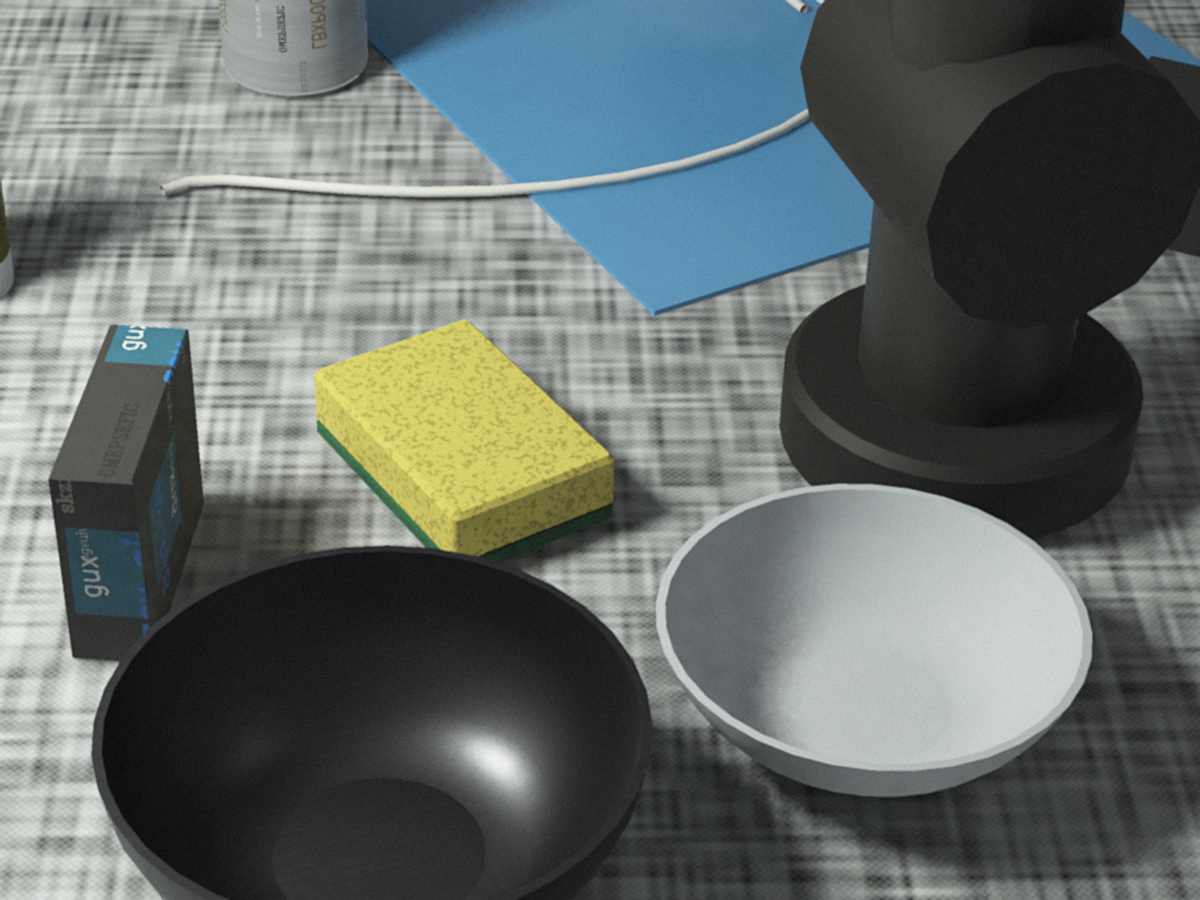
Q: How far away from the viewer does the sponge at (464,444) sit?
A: 94.1 cm
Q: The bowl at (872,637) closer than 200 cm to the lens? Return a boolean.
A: true
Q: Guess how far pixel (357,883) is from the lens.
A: 80.4 cm
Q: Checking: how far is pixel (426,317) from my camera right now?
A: 105.5 cm
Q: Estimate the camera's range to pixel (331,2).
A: 116.5 cm
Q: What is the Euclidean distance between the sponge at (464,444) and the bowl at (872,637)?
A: 16.2 cm
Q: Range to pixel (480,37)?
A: 123.6 cm
